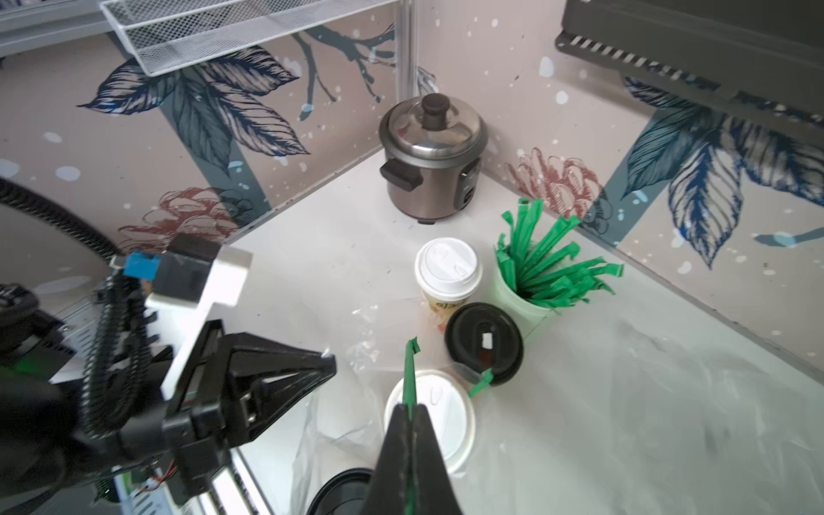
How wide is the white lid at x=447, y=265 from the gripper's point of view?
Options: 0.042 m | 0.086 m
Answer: 0.086 m
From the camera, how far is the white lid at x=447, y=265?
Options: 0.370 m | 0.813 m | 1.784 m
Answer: 0.370 m
